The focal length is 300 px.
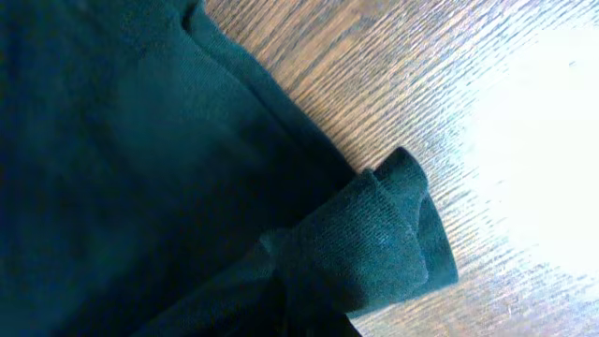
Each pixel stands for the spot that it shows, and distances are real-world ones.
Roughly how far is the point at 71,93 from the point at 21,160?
0.149 ft

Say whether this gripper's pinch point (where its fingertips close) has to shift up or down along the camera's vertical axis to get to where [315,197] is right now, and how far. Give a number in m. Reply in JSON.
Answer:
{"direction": "up", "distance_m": 0.022}

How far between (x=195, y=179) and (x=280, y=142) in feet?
0.136

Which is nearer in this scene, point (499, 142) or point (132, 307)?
point (499, 142)

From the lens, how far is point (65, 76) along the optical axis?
0.401 ft

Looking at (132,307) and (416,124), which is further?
(132,307)

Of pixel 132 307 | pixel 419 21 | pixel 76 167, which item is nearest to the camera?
pixel 419 21

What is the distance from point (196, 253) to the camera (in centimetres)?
14.3

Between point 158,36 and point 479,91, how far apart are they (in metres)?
0.119

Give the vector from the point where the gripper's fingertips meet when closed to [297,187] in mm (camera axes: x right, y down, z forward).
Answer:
(0, -27, 30)

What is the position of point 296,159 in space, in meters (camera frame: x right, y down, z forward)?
(0.000, -0.003, 0.123)

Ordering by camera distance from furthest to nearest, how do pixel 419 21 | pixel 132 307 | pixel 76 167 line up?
1. pixel 132 307
2. pixel 76 167
3. pixel 419 21

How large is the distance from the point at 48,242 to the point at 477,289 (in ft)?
0.676

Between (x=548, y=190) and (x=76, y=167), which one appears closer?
(x=548, y=190)

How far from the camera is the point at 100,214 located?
14.4 cm

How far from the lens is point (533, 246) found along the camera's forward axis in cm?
12.2

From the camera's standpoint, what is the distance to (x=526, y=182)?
0.115m

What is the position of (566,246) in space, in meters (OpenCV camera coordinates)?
(0.108, 0.032, 0.121)

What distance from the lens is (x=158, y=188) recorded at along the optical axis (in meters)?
0.135

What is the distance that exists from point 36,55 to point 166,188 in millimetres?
73

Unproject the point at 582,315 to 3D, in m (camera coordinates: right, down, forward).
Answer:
(0.122, 0.063, 0.129)

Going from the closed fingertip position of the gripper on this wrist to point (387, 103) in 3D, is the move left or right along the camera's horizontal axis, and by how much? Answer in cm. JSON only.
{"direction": "right", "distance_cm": 3.4}

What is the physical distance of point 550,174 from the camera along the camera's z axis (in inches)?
4.46

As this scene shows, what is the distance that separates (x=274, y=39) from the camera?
112mm

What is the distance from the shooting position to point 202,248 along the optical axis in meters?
0.142

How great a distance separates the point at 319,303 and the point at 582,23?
0.121m

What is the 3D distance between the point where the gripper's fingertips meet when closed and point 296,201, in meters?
0.038
